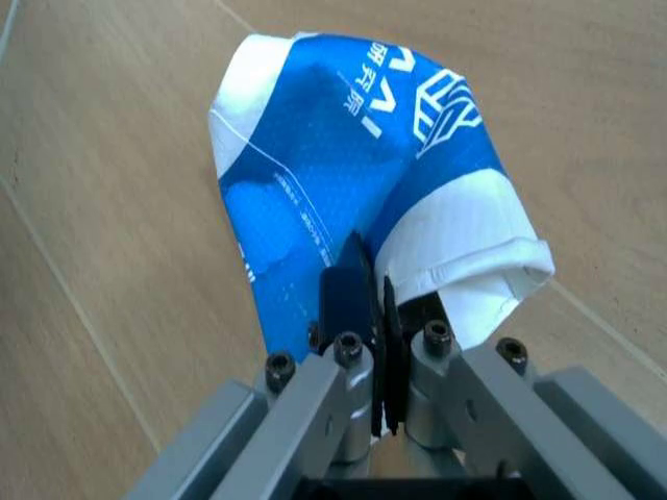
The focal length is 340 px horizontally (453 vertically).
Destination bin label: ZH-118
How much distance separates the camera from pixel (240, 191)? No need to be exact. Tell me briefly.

Somewhere near 16 centimeters.

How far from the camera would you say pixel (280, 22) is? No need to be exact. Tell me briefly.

20 centimeters.

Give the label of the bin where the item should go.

ZH-118

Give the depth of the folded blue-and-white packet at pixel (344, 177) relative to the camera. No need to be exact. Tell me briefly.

Close to 14 centimeters.

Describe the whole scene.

A grey metal gripper with black finger tips reaches in from the bottom of the view and pinches a crumpled blue-and-white packet. The packet has white printed characters and a geometric logo on it. Behind it is a brown, wood-look surface crossed by pale lines.

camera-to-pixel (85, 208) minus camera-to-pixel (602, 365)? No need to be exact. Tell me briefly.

Approximately 5 centimeters.

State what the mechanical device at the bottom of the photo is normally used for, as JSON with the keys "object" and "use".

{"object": "gripper", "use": "grasping and holding objects"}

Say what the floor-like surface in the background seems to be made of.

It seems to be made of wood or wood-look boards with pale seams between them.

